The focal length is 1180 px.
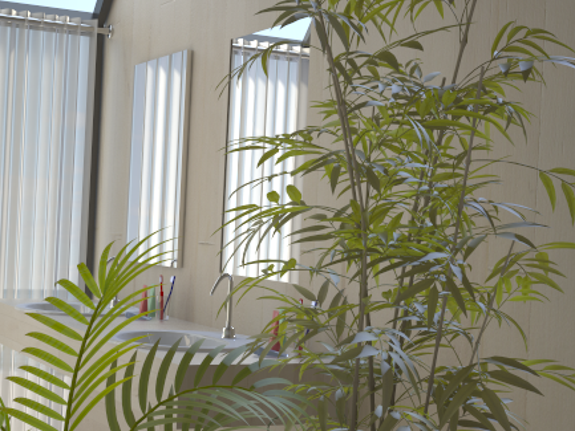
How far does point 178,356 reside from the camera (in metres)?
3.42

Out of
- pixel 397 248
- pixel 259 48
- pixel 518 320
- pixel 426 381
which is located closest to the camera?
pixel 397 248

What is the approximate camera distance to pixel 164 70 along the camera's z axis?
493 centimetres

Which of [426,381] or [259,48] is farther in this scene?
[259,48]

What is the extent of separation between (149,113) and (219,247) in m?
0.96

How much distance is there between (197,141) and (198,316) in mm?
684

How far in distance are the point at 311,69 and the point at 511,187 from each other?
45.3 inches

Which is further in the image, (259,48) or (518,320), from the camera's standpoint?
(259,48)

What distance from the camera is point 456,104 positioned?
83.0 inches

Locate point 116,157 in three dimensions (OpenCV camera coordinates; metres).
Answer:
(-0.80, -0.27, 5.53)

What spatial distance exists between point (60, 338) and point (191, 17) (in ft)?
4.55

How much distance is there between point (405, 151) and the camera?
217cm

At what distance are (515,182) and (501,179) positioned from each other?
0.06 m

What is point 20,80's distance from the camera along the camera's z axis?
18.1 ft

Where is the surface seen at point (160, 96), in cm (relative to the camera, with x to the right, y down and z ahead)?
(-53, -50, 495)

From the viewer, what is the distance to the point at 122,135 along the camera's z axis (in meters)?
5.45

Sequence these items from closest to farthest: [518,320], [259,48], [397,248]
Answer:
[397,248] < [518,320] < [259,48]

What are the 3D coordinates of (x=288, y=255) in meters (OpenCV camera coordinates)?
(0.01, 0.13, 3.85)

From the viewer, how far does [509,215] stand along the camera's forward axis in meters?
2.78

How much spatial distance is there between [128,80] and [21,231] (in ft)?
2.86

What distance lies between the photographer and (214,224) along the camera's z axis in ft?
14.5

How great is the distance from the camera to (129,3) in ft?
17.9
